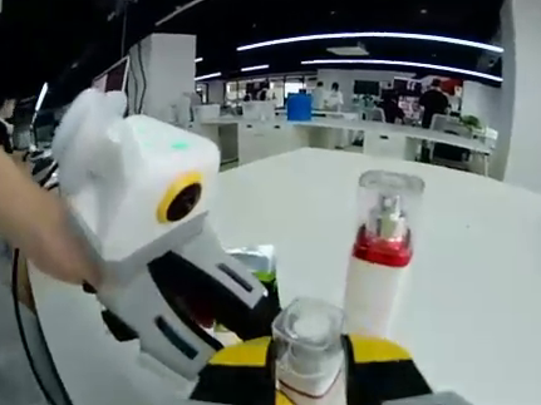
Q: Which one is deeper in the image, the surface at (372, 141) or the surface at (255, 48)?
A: the surface at (255, 48)
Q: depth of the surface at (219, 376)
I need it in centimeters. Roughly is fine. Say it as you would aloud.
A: seven centimetres
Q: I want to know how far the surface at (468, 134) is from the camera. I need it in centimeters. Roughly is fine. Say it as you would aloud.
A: two hundred sixty-five centimetres
